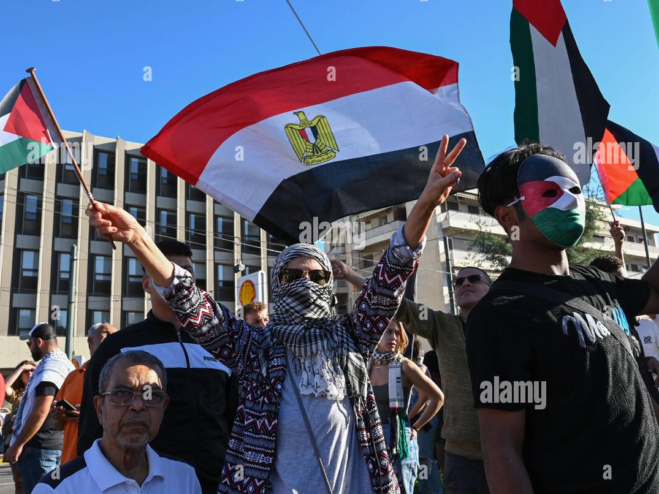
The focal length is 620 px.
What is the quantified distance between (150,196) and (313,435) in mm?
39267

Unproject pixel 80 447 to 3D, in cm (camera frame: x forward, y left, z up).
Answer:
(291, 118, -95)

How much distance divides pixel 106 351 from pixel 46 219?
37.2m

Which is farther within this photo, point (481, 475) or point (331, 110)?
point (331, 110)

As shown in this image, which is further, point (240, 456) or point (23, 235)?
point (23, 235)

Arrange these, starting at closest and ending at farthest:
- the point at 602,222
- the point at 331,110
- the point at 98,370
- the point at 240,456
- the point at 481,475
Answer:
the point at 240,456 → the point at 98,370 → the point at 481,475 → the point at 331,110 → the point at 602,222

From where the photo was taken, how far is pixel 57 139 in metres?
3.72

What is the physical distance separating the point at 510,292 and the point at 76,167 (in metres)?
1.98

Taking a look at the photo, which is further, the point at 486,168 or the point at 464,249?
the point at 464,249

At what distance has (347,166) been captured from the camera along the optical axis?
4405 millimetres

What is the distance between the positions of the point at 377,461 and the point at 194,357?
1232 millimetres

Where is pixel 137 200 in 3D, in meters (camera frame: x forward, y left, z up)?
(39.58, 12.24, 2.95)

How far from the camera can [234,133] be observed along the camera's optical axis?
14.4 feet

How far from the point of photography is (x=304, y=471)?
239cm

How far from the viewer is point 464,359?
413 centimetres

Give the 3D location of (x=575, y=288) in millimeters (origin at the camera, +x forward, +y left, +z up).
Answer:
(2136, -852, -146)

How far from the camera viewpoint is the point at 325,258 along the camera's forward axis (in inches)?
113

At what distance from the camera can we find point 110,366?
8.30ft

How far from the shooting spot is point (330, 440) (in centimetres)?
244

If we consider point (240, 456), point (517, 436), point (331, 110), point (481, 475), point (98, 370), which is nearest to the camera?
point (517, 436)

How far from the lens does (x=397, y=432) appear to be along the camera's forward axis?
4966 mm

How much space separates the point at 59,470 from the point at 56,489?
0.09m

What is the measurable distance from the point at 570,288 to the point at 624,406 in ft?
1.40
